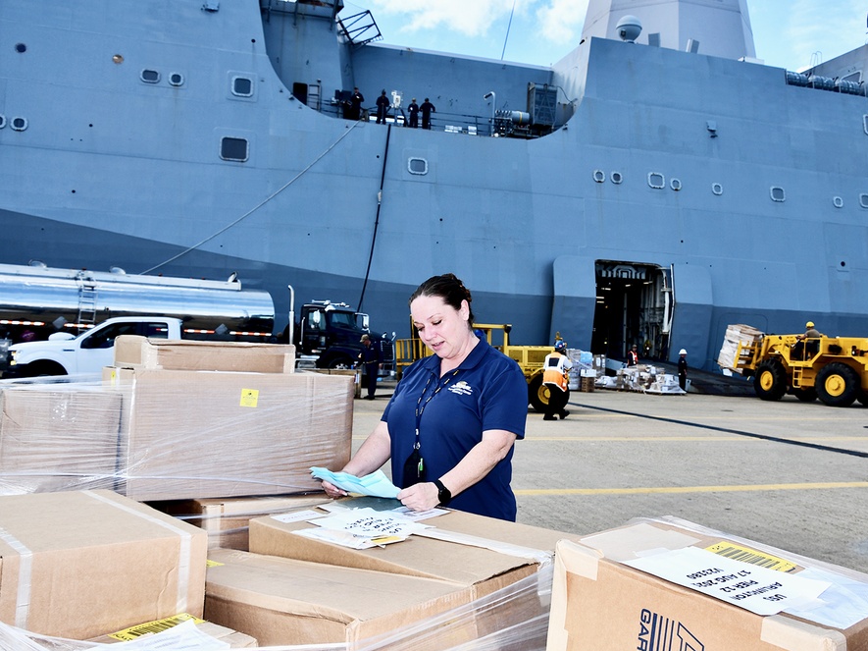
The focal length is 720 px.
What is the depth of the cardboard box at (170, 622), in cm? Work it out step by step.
Edges: (93, 638), (257, 644)
Physical size ≈ 36.0 cm
Size in the image = √((257 − 93)² + (644 − 638)²) = 164 px
Distance from the camera = focal length × physical size / size in the image = 720 × 36.0 / 164 = 158.0 cm
